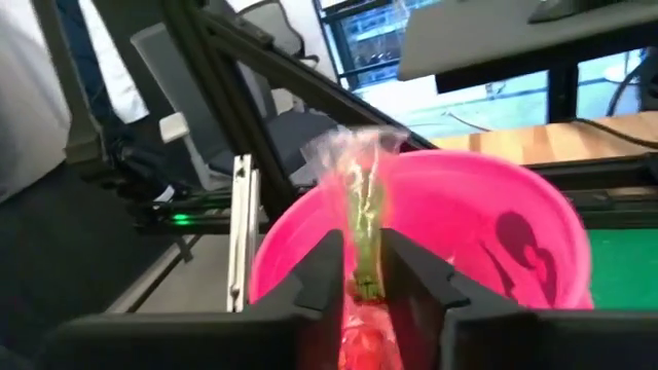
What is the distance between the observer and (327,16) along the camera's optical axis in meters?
2.92

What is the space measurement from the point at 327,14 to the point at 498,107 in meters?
1.65

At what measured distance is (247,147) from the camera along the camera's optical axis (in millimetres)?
327

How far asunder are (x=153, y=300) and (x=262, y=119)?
5.859ft

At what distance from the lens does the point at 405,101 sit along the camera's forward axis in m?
2.88

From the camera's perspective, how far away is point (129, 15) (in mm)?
1616

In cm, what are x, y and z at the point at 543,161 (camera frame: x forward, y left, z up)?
(34.8, -21.9, 2.5)

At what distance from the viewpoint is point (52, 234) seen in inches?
59.65

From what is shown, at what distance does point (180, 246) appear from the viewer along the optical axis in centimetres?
200.3

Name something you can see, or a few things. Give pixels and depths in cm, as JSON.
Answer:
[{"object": "candy", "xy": [360, 211], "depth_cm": 11.0}, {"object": "pink bucket", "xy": [483, 236], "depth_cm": 20.1}]

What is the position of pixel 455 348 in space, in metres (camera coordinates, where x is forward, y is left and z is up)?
(0.056, -0.020, -0.027)

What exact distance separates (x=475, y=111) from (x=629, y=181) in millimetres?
2241

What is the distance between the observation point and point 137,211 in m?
0.47

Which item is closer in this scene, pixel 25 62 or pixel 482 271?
pixel 482 271

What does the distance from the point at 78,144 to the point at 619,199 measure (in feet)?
1.90

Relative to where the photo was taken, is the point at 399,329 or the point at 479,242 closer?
the point at 399,329

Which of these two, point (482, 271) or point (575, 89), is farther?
point (575, 89)

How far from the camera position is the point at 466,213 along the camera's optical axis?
202 millimetres
